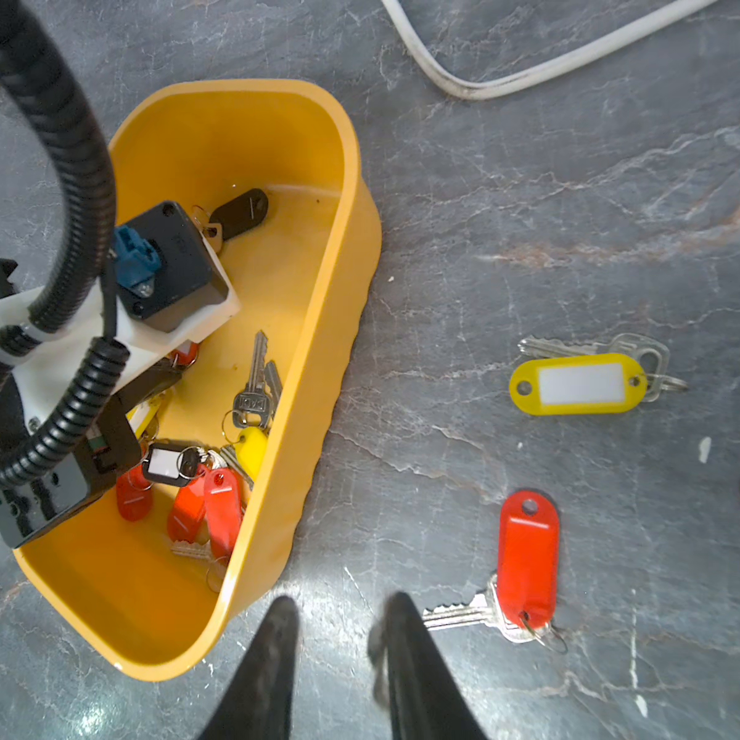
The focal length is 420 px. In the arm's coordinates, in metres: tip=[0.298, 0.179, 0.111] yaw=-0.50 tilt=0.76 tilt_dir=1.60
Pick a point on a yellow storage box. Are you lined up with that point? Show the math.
Yellow storage box: pixel (305, 396)
Spot straight below the gripper: (443, 527)
Offset right in the image ~ -0.043 m
Offset up in the image ~ 0.052 m
Image right, in the arm's axes = (cos(yaw), sin(yaw)) = (cos(-0.50), sin(-0.50)) = (0.878, -0.479)
Image up, in the arm's axes = (-sin(yaw), cos(yaw)) = (0.479, 0.878)
Move = offset right * image right + offset up * image up = -0.043 * (0.878, -0.479) + 0.052 * (0.479, 0.878) = (-0.013, 0.066) m
Target = tip + move = (0.298, 0.179) + (-0.013, 0.066) = (0.285, 0.245) m
Distance to move = sqrt((-0.013)**2 + 0.066**2) = 0.067 m
Lined up (within 0.02 m)? 0.067 >= 0.02, so no
